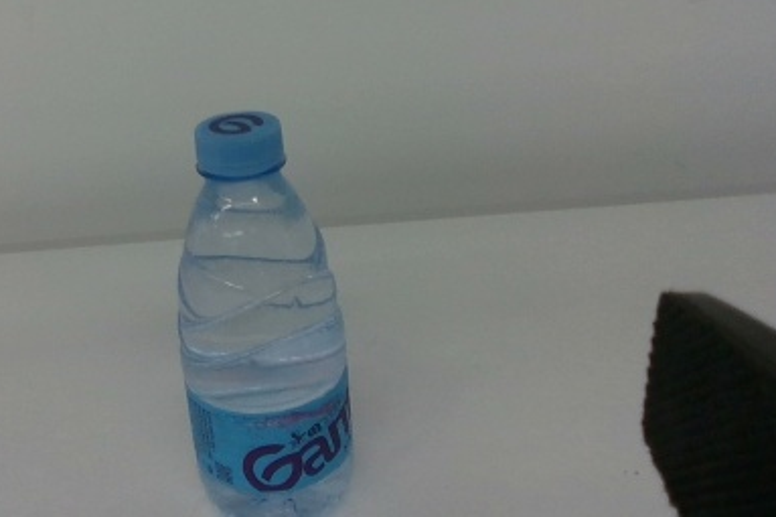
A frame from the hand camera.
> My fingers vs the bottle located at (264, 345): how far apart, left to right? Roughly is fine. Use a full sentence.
In the left-right direction, the bottle located at (264, 345) is displaced from the claw by 0.01 metres to the left.
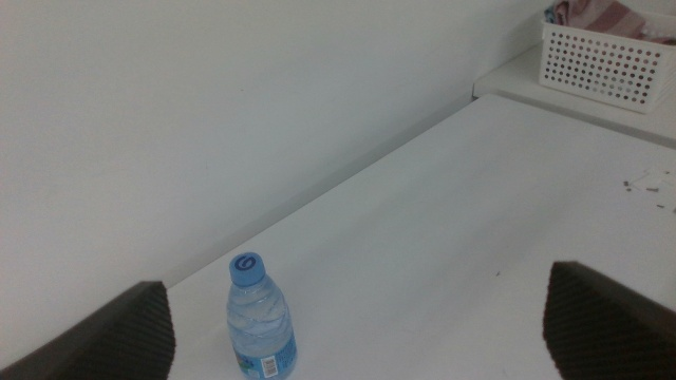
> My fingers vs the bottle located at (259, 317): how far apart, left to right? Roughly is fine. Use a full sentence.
In the left-right direction, the bottle located at (259, 317) is displaced from the claw by 0.08 metres to the left.
